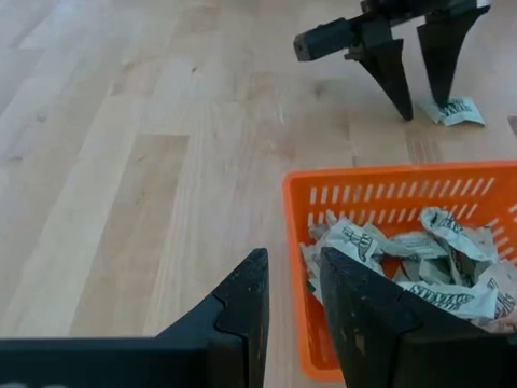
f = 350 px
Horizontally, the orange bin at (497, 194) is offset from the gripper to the right.
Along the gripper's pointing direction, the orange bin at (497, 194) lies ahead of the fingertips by 0.114 m.
